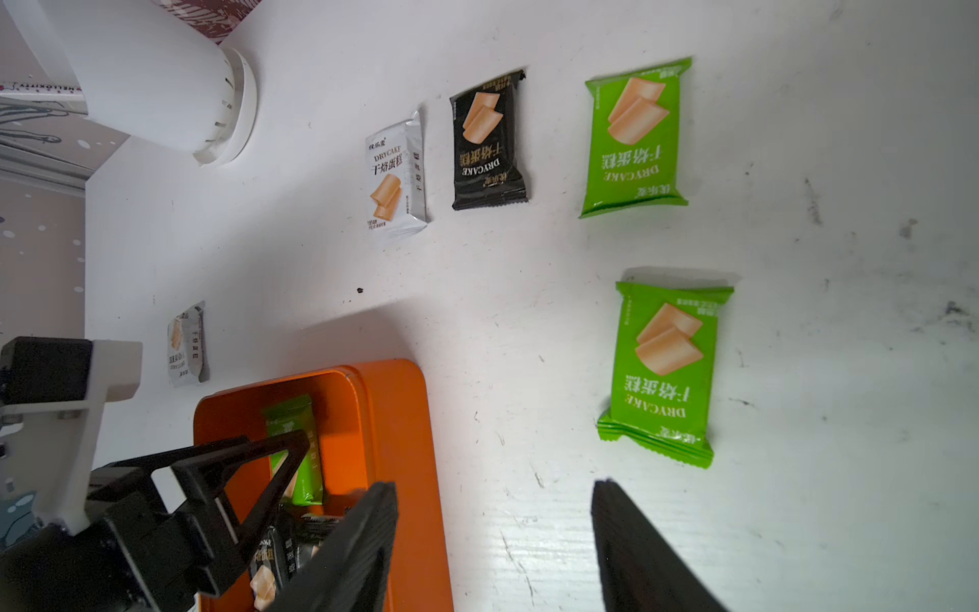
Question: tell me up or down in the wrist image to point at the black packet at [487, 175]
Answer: Up, in the camera frame.

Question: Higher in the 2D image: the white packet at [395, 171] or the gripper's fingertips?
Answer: In the 2D image, the white packet at [395, 171] appears higher than the gripper's fingertips.

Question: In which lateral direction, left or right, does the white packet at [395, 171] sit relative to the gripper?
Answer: My answer: left.

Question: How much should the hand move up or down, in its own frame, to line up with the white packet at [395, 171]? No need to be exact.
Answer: That's 6 centimetres up, gripper frame.

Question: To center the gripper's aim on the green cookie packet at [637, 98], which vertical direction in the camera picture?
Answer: The gripper should go up.

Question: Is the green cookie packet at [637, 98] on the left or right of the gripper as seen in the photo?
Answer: Right, no doubt.

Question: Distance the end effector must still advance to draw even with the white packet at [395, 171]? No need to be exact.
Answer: 20 centimetres or so.

